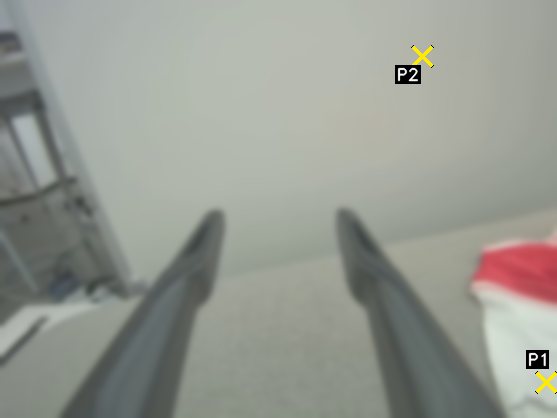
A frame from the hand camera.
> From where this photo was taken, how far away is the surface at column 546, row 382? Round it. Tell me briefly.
Maybe 8 inches.
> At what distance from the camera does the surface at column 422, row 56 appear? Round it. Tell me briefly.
It's 20 inches away.
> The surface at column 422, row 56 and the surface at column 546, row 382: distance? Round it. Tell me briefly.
Best guess: 20 inches.
